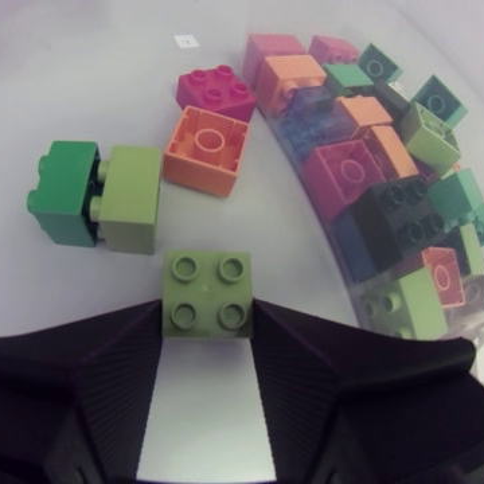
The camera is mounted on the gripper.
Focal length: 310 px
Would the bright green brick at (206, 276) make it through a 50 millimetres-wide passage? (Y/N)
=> Y.
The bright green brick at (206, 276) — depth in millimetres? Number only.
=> 105
